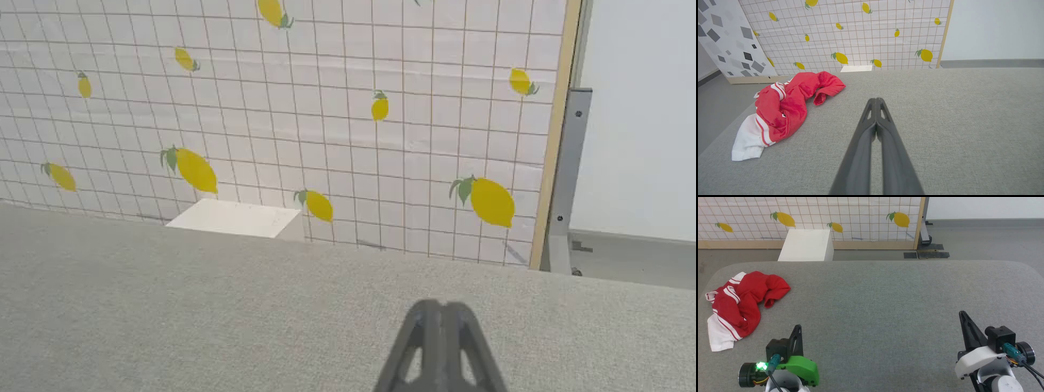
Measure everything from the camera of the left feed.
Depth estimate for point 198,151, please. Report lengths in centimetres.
Point 198,151 sits about 110.3 cm away.
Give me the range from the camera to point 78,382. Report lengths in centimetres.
33.5 cm, roughly.
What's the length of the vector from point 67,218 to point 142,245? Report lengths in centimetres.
It comes to 12.1 cm.
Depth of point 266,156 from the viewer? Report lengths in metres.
1.056 m, roughly.
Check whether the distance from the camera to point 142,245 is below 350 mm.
No
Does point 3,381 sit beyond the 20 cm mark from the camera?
Yes
